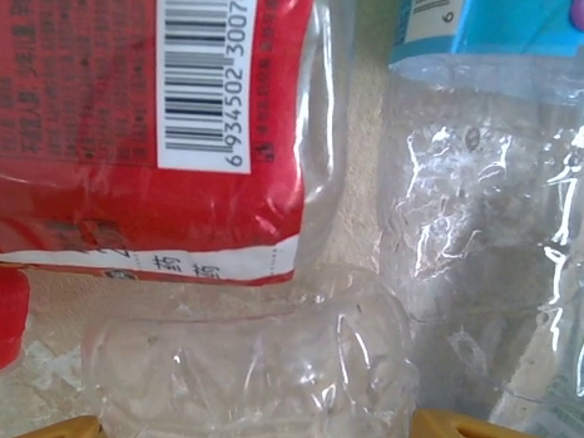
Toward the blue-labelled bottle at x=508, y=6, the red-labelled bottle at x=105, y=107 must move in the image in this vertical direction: up.
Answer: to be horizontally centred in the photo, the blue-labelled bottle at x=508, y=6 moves left.
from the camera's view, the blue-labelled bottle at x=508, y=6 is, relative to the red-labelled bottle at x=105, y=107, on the right.
